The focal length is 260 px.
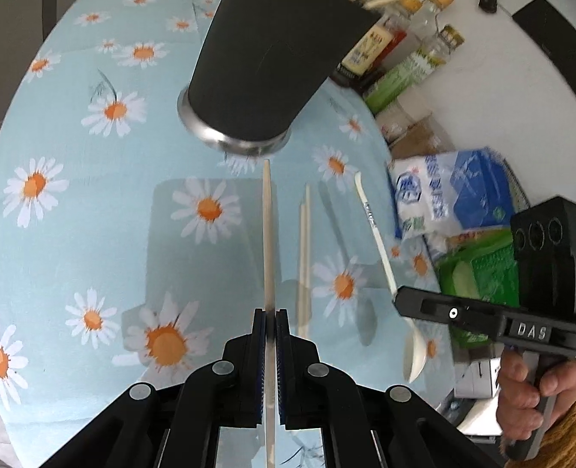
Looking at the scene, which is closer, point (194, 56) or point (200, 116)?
point (200, 116)

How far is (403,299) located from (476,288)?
193 mm

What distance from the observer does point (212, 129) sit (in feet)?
0.697

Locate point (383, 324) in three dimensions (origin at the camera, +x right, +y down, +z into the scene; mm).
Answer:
(96, 89, 242)

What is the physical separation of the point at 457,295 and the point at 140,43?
517mm

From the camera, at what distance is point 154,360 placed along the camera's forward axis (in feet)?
0.459

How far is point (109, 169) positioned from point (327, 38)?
18.2 cm

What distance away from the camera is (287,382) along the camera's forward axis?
74mm

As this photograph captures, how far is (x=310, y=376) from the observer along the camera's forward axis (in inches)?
2.96

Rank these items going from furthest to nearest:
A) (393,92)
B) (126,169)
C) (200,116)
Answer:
1. (393,92)
2. (200,116)
3. (126,169)

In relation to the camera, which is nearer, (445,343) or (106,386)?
(106,386)

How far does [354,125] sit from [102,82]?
316 millimetres

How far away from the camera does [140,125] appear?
0.630 feet

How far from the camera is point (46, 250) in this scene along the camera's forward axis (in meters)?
0.124

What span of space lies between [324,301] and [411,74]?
1.117 feet

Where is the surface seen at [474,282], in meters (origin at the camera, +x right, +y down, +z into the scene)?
(0.241, 0.057, 0.276)

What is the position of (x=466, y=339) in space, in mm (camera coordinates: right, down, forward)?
(256, 143, 292)

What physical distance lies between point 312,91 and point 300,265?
0.483 feet

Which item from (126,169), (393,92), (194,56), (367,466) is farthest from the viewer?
(393,92)

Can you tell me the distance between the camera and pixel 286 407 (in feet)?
0.212

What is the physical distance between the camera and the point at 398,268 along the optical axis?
0.280 meters

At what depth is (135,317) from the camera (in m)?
0.144

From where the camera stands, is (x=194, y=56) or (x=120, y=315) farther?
(x=194, y=56)
